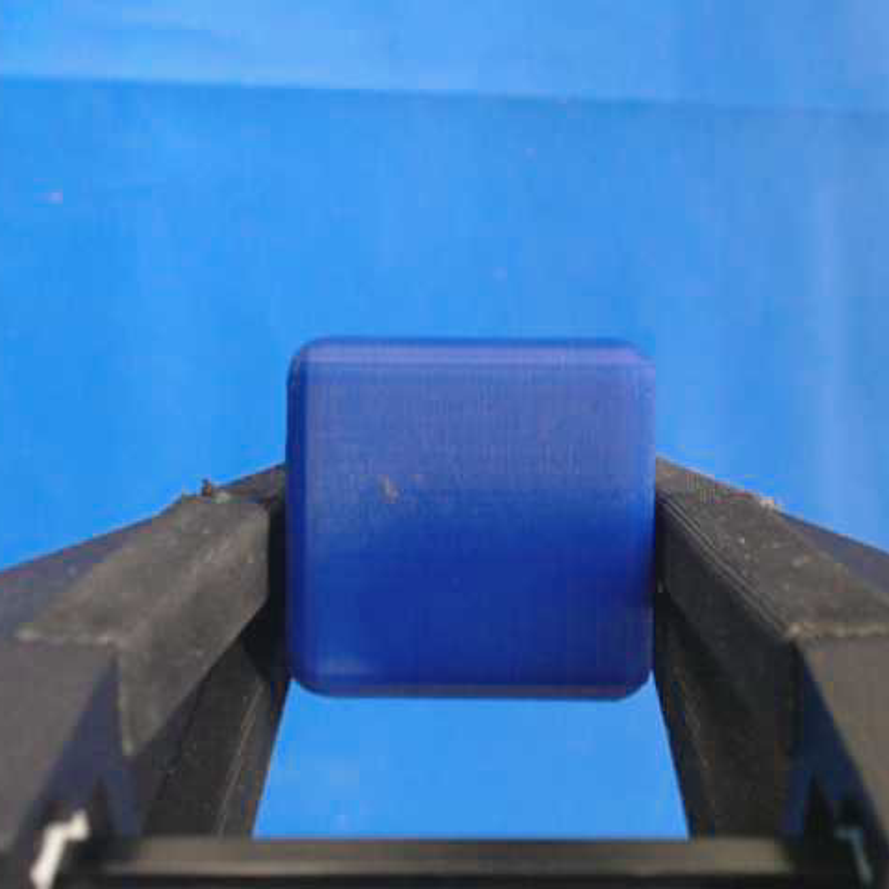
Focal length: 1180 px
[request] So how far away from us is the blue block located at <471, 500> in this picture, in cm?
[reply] Looks like 13.5 cm.
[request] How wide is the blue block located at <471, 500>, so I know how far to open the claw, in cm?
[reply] Best guess: 4.2 cm.
